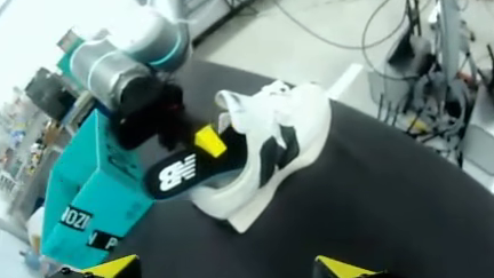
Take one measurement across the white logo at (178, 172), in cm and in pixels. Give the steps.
True size: about 4.7 cm
Endpoints: (162, 182), (195, 164)
Apparent size = sqrt((195 - 162)^2 + (182 - 164)^2) = 38 px
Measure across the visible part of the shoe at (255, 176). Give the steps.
True size: about 24.2 cm
Endpoints: (240, 231), (281, 83)
Apparent size = sqrt((281 - 240)^2 + (231 - 83)^2) = 154 px
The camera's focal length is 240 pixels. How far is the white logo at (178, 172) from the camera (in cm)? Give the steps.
Distance from the camera = focal length * true size / apparent size = 240 * 4.7 / 38 = 29.7 cm
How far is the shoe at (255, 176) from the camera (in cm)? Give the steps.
Distance from the camera = focal length * true size / apparent size = 240 * 24.2 / 154 = 37.7 cm
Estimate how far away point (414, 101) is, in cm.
82.3
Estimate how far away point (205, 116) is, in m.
0.604
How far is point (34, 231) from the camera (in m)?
2.162
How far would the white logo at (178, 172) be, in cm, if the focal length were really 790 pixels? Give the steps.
Distance from the camera = focal length * true size / apparent size = 790 * 4.7 / 38 = 97.7 cm
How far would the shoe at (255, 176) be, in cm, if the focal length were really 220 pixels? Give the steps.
Distance from the camera = focal length * true size / apparent size = 220 * 24.2 / 154 = 34.6 cm
